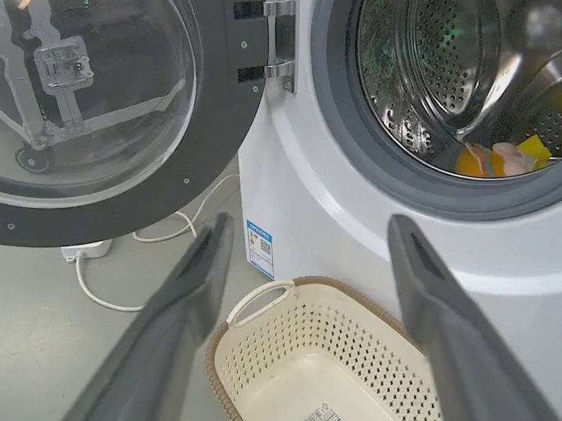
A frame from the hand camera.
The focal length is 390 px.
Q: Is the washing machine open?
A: Yes, the washing machine is open.
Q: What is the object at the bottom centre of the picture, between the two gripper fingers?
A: It is a cream-coloured plastic basket with holes in its sides.
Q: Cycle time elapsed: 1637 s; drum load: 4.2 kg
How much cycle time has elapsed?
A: The elapsed cycle time is 1637 s.
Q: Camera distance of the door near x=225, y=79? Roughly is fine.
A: 48 cm
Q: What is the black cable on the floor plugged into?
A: The cable on the floor is white, not black, and it runs to a white power strip or plug.
